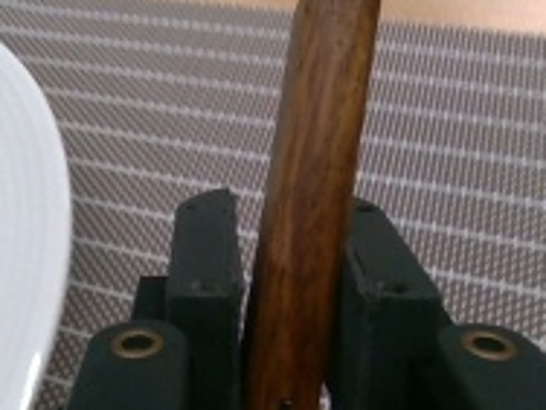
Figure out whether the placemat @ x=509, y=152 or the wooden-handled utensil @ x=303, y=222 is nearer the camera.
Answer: wooden-handled utensil
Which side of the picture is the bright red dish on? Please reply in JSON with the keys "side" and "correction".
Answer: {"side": "left", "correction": "The dish is white, not bright red."}
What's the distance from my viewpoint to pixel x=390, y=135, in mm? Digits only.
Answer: 180
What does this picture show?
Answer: A dark gripper has its two jaws on either side of a brown wooden handle, above a woven striped mat with part of a white dish at the left.
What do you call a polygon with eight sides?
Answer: An octagon
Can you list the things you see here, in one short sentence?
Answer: I see a brown wooden handle, dark gripper jaws, a white rounded dish and a striped woven mat.
